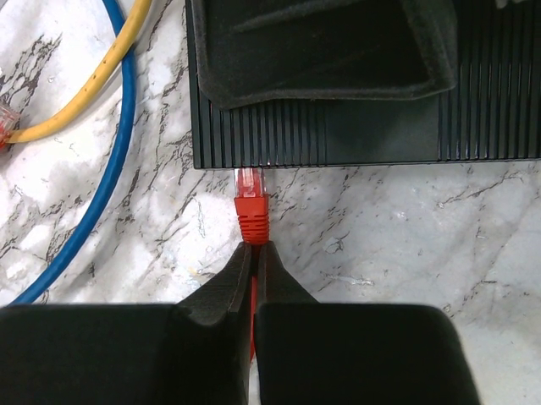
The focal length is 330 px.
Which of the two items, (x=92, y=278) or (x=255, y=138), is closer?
(x=255, y=138)

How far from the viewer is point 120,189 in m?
0.162

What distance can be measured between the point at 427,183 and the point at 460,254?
0.111ft

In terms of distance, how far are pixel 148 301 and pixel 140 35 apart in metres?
0.128

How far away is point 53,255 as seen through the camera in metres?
0.171

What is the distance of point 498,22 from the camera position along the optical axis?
0.386ft

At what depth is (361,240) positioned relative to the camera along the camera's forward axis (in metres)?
0.146

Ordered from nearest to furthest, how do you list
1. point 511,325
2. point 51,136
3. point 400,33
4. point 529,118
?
point 400,33 < point 529,118 < point 511,325 < point 51,136

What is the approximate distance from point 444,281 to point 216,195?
0.356 ft

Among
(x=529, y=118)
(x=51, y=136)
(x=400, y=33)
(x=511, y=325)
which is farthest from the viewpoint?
(x=51, y=136)

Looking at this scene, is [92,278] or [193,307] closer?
[193,307]

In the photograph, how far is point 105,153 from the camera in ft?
0.531

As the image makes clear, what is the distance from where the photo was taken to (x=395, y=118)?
126 mm

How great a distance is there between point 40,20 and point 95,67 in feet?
0.118

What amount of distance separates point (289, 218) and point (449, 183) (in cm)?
7.0

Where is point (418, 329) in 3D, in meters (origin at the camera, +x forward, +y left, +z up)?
(0.032, -0.014, -0.012)

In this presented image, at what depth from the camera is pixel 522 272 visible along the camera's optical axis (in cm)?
13.7

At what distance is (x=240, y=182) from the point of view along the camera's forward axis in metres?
0.143

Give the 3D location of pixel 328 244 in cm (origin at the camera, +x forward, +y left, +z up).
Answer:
(14.9, -2.6, -1.9)

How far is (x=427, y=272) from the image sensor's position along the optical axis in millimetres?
143

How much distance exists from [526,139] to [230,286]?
0.391ft

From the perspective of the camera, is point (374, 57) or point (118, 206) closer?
point (374, 57)

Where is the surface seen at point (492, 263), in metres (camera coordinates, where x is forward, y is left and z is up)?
(0.139, -0.094, -0.026)
